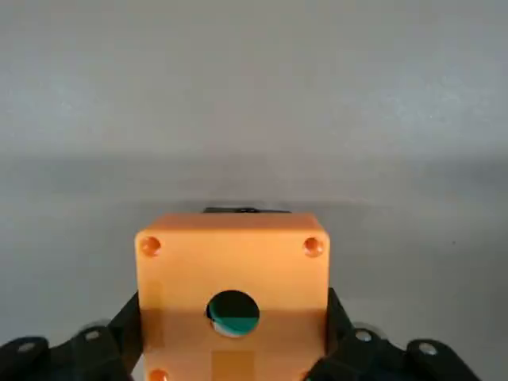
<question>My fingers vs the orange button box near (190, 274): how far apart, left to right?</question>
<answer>17 millimetres to the left.</answer>
